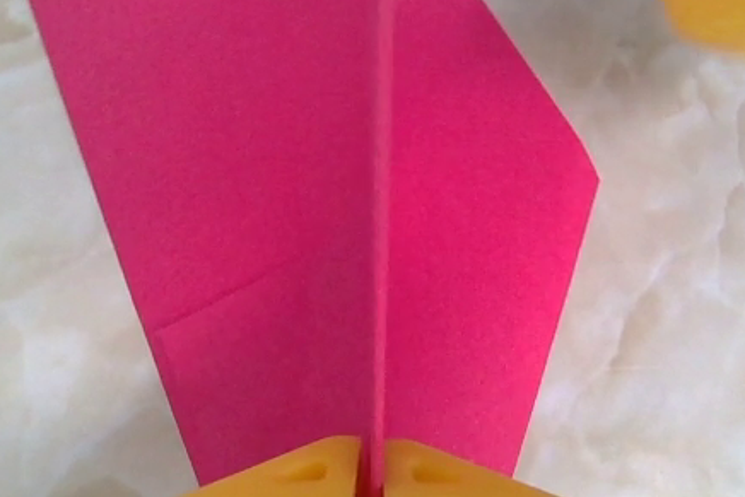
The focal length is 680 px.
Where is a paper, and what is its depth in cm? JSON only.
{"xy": [346, 187], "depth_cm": 13.7}
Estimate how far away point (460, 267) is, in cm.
13.5
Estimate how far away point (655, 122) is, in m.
0.157
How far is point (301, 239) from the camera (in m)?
0.131
